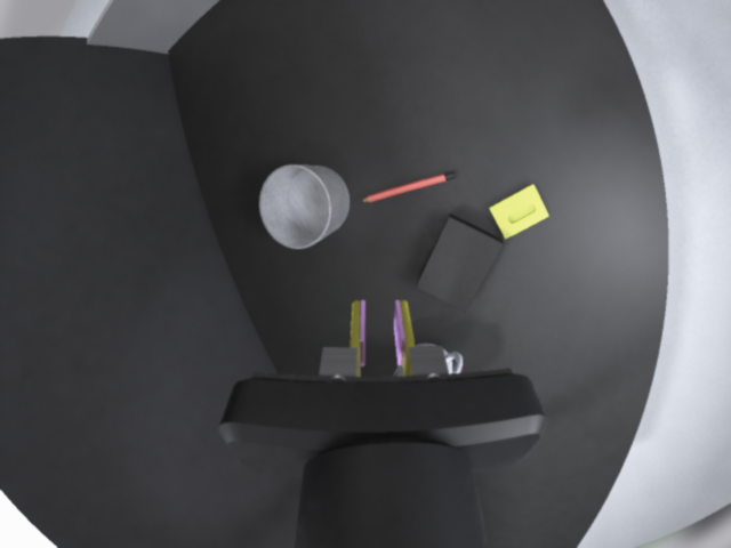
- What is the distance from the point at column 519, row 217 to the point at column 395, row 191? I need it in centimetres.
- 16.2cm
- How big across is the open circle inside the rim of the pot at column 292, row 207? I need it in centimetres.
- 10.4cm
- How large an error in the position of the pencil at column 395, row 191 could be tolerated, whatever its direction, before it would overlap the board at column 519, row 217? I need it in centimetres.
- 5.6cm
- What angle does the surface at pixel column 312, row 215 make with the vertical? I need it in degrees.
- 90°
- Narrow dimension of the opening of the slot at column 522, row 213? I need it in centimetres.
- 1.1cm
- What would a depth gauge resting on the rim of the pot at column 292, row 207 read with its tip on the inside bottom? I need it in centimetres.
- 6.0cm
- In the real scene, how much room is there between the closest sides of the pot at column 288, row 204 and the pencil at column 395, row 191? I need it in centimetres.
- 1.8cm
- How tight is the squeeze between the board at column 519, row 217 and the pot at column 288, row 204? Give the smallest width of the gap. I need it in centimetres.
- 18.7cm
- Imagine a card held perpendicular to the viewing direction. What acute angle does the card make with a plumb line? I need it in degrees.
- 62°
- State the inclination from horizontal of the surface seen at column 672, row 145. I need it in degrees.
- 0°
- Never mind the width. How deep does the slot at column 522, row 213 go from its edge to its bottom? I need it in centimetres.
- 0.6cm
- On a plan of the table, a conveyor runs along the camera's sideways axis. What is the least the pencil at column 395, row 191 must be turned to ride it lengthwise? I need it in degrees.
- 19°
